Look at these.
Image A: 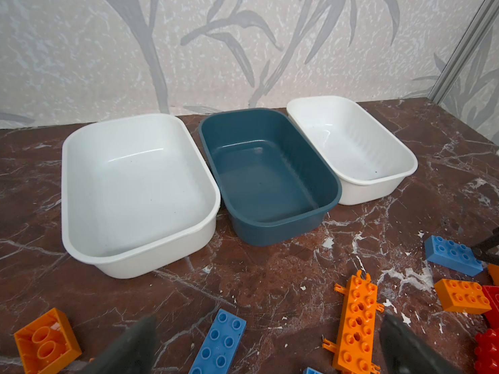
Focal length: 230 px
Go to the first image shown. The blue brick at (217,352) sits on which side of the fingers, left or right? Left
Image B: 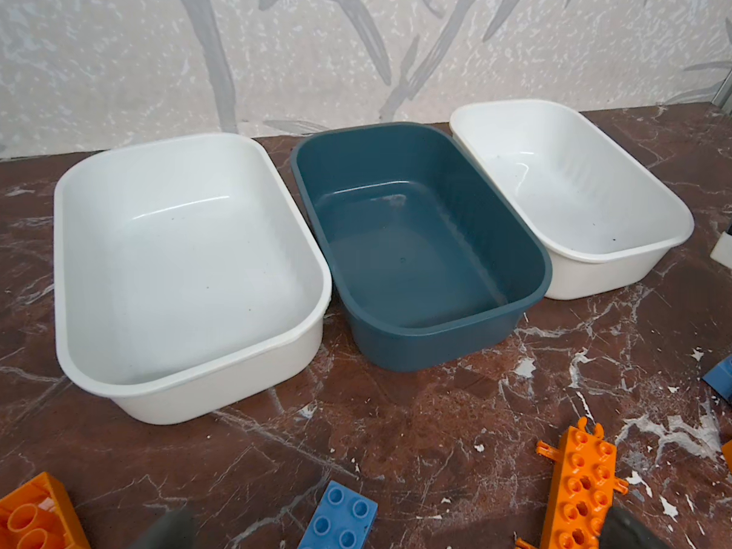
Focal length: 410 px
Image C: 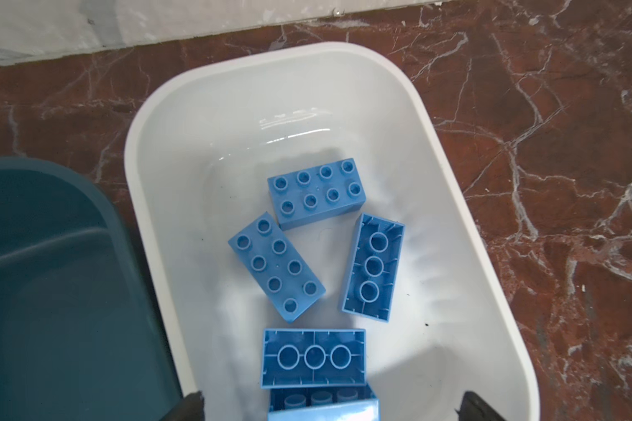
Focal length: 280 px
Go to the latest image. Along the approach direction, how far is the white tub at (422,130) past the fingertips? 116 mm
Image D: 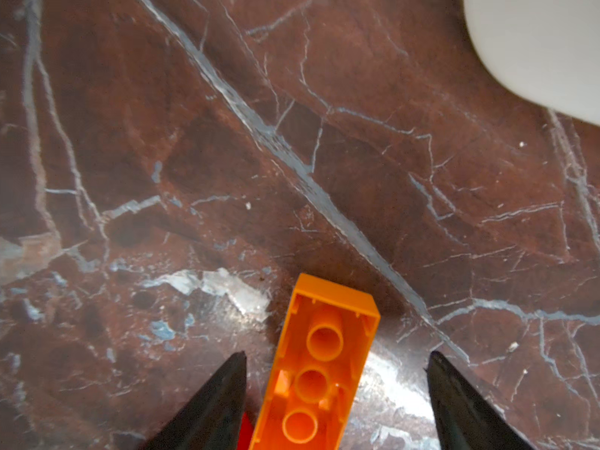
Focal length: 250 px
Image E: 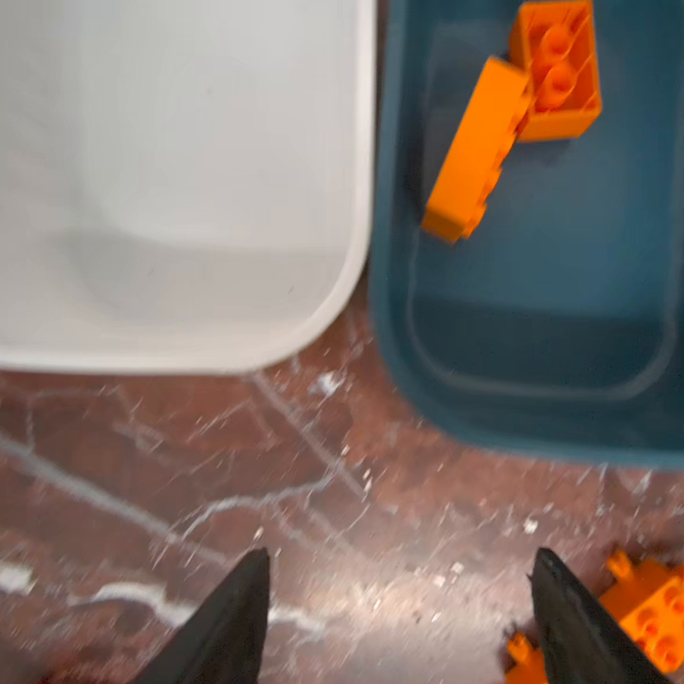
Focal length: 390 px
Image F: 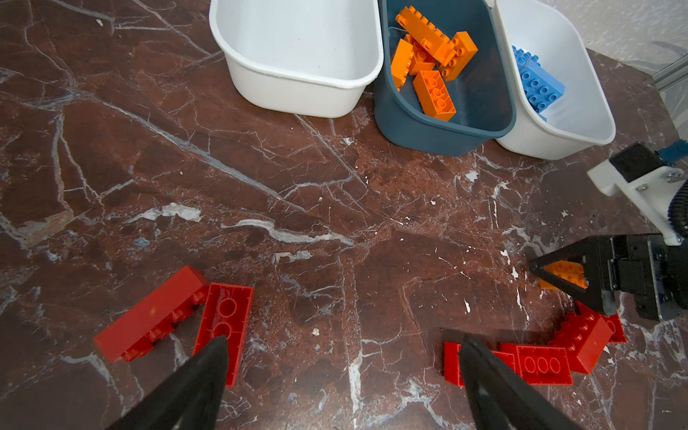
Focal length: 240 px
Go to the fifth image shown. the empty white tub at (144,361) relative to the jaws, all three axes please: Left by 83 mm, then up by 26 mm, then forward by 55 mm
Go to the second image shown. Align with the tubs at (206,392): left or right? Left
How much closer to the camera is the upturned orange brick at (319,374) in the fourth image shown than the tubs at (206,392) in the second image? 161 mm
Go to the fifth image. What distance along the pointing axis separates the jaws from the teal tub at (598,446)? 46 mm
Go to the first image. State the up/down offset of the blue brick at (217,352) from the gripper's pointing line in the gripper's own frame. Down by 131 mm
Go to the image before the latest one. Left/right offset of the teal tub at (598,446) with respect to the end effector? Right by 70 mm
